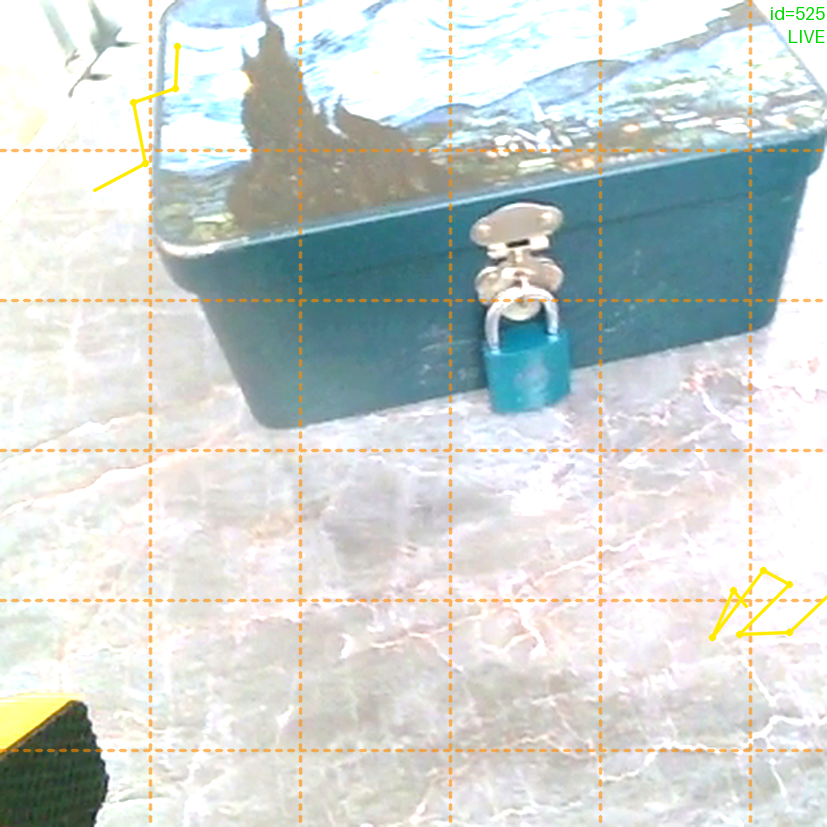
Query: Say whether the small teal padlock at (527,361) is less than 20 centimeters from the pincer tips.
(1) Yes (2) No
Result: (1)
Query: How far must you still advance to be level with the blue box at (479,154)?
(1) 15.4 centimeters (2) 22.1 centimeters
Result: (1)
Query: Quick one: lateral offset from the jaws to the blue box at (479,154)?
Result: Left by 1.2 centimeters.
